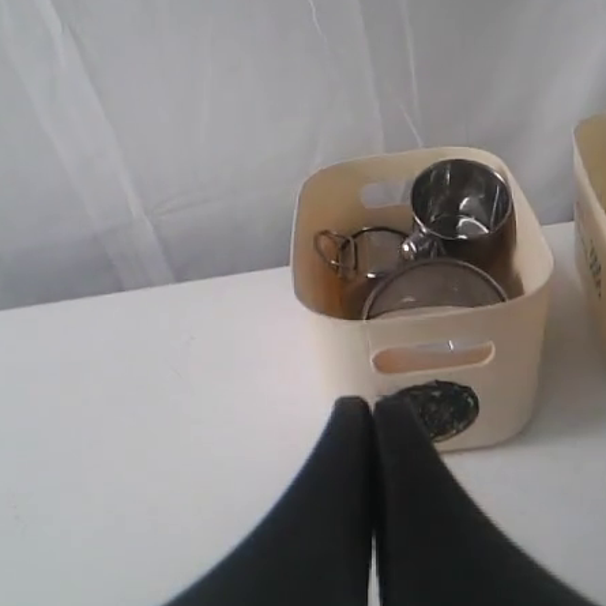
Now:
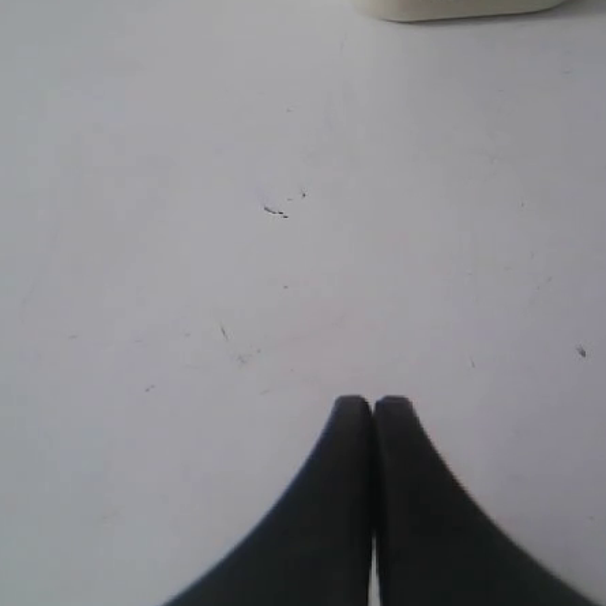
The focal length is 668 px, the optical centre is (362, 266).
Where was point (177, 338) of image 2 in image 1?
out of view
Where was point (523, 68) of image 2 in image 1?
[491, 511]
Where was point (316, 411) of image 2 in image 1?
out of view
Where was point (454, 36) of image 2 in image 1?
hidden
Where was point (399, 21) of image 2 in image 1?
hidden
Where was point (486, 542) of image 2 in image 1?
on the gripper
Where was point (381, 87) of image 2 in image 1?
hidden
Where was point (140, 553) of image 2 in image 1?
out of view
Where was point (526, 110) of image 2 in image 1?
hidden
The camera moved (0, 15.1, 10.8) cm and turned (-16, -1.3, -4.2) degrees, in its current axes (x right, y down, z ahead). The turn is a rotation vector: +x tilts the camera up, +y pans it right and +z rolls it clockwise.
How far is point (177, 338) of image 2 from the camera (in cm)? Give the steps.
Same point in image 1: out of view, so can't triangulate
Depth by eye ~ 27.0 cm
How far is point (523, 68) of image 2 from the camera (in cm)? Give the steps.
Same point in image 1: (491, 511)
Lens distortion: small
With the camera's turn undone = (491, 511) rotated by (16, 1.3, 4.2) degrees = (488, 324)
Shift in y = 324 - 68 = 256 px
Pixels from centre = 324 - 266 = 58 px
Depth = (focal length * move down - pixels from centre * move ahead) / shift = (668 * 15.1 - 58 * 10.8) / 256 = (10086.8 - 626.4) / 256 = 9460.4 / 256 = 37.0 cm
